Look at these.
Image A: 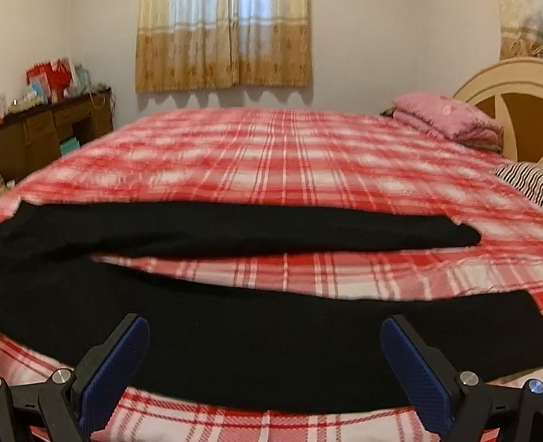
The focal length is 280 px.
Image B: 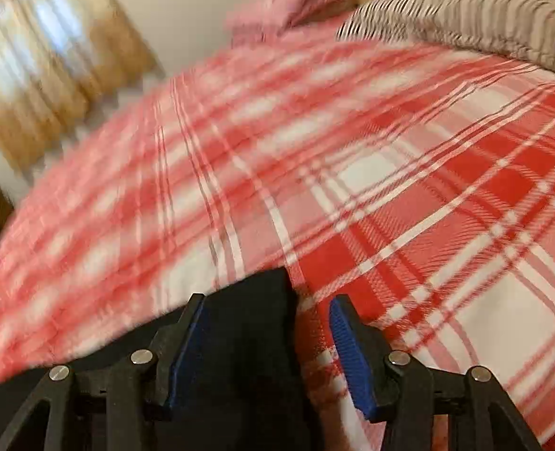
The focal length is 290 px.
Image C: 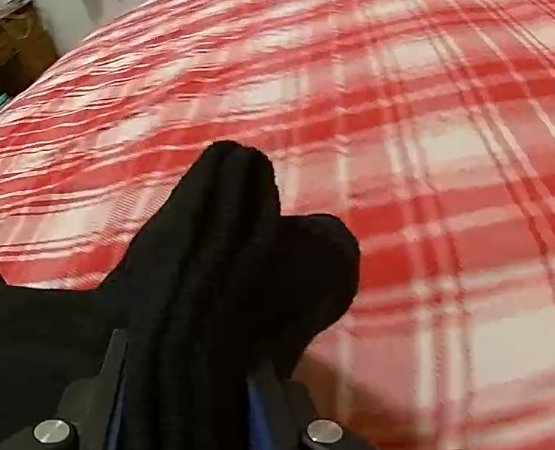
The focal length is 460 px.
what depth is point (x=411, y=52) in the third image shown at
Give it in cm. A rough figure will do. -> About 42 cm from the camera.
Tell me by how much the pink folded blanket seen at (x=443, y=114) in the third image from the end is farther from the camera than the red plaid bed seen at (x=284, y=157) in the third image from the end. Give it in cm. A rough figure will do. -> The pink folded blanket seen at (x=443, y=114) in the third image from the end sits 36 cm further back.
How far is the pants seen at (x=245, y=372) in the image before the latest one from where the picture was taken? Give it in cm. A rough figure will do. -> 13 cm.
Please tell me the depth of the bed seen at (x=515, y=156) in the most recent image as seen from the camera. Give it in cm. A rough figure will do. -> The bed seen at (x=515, y=156) in the most recent image sits about 27 cm away.
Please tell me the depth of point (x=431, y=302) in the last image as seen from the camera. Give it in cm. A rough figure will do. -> Close to 21 cm.
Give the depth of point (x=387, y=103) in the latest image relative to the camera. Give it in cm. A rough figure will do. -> The camera is 36 cm from point (x=387, y=103) in the latest image.
